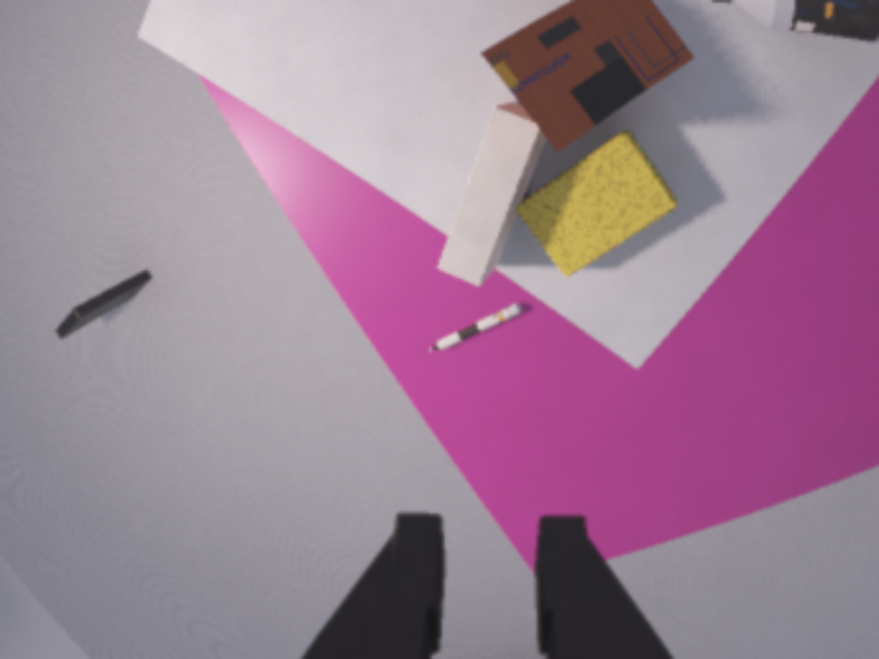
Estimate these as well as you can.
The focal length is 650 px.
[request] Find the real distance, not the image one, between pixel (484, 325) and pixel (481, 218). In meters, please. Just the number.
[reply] 0.121
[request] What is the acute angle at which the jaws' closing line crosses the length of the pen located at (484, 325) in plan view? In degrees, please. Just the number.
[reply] 32
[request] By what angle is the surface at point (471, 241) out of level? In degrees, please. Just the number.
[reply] 0
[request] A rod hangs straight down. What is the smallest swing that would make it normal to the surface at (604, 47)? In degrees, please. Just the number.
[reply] 40
